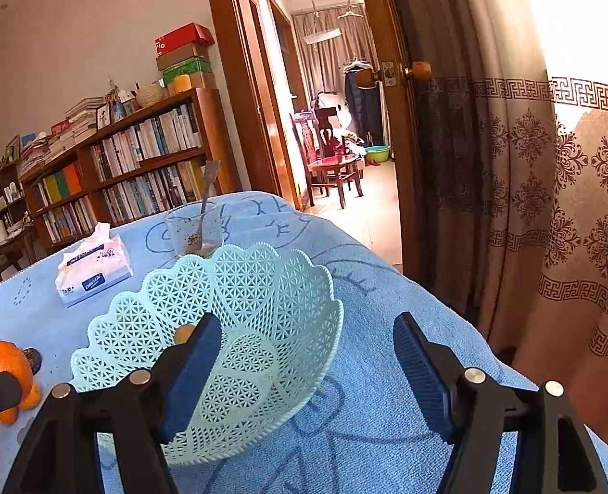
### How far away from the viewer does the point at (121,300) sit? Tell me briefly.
Measured from the camera, the point at (121,300) is 238 millimetres away.

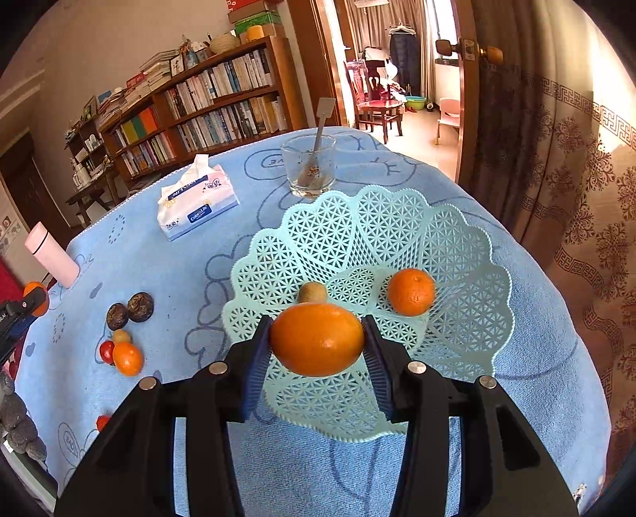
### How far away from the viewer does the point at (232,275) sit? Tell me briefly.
Measured from the camera, the point at (232,275) is 189 millimetres away.

